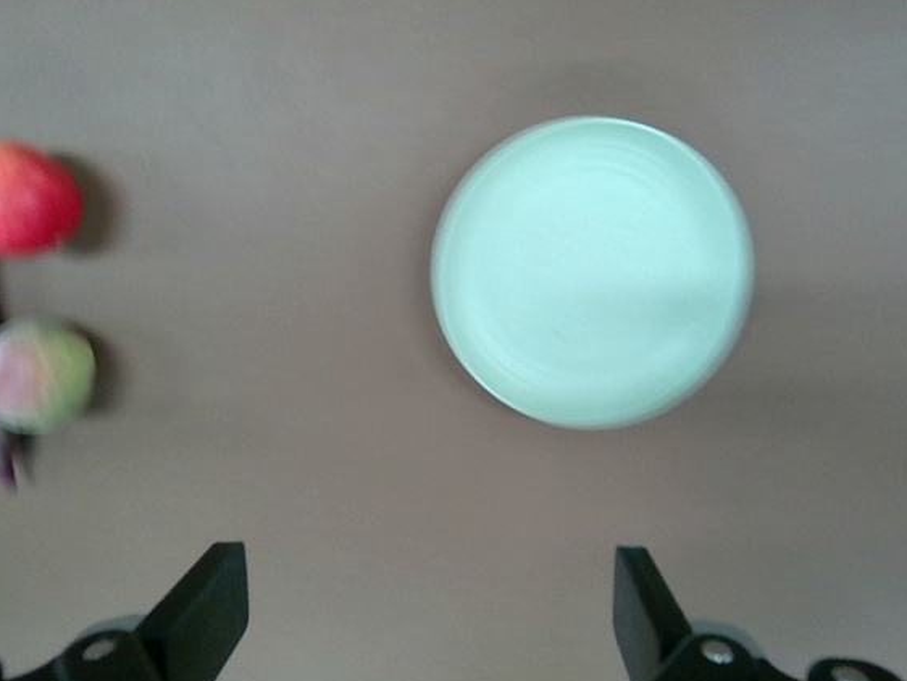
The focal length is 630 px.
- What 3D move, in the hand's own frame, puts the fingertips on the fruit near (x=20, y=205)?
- Go 295 millimeters left, 116 millimeters up and 270 millimeters forward.
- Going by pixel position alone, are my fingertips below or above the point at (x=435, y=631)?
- The fingertips appear above the point at (x=435, y=631) in the picture.
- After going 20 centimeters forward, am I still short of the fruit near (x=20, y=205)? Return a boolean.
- True
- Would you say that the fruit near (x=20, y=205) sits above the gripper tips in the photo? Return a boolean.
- True.
